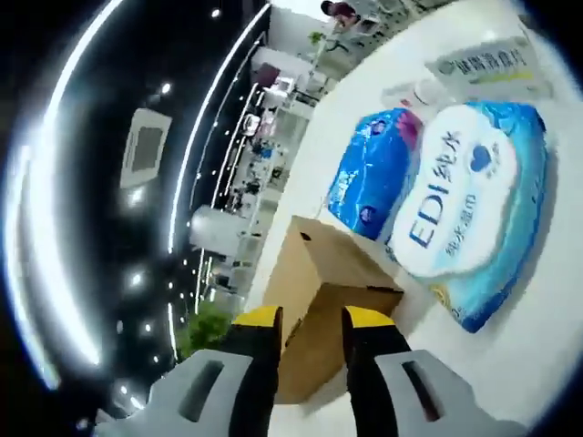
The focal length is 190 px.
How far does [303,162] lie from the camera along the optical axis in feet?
2.52

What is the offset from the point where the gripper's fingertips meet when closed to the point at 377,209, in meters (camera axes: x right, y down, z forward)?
(0.053, -0.066, 0.037)

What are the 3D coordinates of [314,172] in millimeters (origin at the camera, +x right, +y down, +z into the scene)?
(27, -149, 568)

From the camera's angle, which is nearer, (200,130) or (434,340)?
(434,340)

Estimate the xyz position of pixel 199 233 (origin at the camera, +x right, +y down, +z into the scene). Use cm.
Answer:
(-317.7, 35.0, 515.4)

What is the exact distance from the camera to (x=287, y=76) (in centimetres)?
271.9

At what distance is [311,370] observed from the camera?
176 millimetres

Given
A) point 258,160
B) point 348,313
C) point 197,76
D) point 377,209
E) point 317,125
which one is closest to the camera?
point 348,313

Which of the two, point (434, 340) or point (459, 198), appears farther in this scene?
point (434, 340)

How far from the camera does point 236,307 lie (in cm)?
571.5

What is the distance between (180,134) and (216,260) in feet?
13.30

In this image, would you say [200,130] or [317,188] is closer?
[317,188]

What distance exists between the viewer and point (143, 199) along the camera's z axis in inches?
88.28

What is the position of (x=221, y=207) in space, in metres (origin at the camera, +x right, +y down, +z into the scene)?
(-2.628, -0.462, 5.616)

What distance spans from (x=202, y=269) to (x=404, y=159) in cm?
652.3

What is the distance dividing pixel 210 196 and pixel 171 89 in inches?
154.15

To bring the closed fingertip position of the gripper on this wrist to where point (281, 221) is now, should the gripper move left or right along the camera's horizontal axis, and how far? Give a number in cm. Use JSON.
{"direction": "left", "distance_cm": 11.4}

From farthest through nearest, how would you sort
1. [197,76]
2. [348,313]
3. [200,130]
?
[200,130]
[197,76]
[348,313]

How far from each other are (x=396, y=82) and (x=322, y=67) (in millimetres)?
3866

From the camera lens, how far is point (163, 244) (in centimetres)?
326.6

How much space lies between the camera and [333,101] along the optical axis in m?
0.59

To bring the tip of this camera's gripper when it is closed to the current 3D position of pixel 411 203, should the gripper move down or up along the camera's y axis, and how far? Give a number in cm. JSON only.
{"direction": "up", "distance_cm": 6.7}

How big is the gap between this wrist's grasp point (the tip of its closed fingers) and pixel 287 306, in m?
0.06

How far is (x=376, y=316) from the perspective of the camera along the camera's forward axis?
0.312 ft

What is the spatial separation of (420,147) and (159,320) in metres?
5.60

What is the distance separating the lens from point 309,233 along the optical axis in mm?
219
